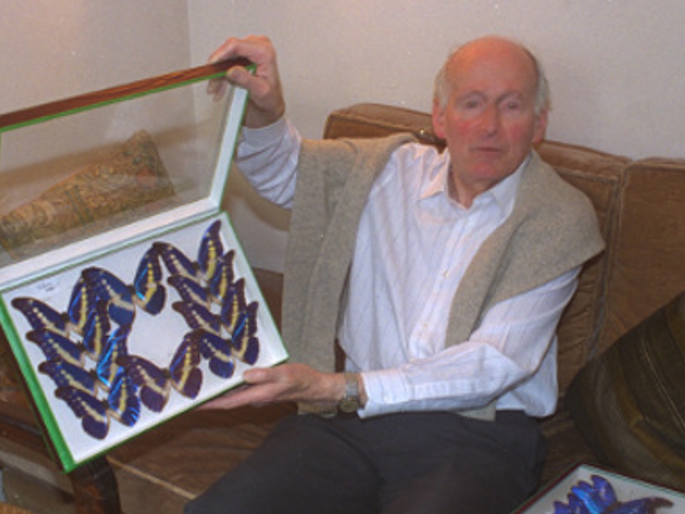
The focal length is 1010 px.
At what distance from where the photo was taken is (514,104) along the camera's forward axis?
190 cm

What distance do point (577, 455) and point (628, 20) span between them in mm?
903

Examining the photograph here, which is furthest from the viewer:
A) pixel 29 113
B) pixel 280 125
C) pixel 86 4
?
pixel 86 4

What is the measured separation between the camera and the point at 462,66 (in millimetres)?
1919

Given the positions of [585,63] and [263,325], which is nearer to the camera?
[263,325]

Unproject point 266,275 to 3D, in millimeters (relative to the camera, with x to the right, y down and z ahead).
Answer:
(-197, 49, 2617)

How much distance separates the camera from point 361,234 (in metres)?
2.03

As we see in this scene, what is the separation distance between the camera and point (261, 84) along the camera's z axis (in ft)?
5.69

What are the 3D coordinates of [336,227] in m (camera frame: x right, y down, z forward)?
(-0.01, -0.06, 2.01)

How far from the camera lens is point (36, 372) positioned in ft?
4.62

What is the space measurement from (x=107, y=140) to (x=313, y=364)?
0.71 metres

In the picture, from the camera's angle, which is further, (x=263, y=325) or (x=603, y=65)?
(x=603, y=65)

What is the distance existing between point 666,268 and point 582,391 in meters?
0.29

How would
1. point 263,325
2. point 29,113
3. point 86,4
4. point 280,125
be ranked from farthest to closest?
point 86,4
point 280,125
point 263,325
point 29,113

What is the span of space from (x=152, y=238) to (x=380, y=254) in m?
0.58

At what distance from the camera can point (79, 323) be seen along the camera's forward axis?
1.45 m

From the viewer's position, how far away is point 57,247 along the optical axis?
4.79ft

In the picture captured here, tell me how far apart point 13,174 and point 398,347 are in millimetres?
839

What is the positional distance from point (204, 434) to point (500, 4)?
115 centimetres

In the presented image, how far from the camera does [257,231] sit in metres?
2.83

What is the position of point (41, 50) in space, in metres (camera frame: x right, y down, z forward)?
(-0.71, -0.49, 2.40)

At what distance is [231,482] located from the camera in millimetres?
1746

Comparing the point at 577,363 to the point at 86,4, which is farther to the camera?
the point at 86,4
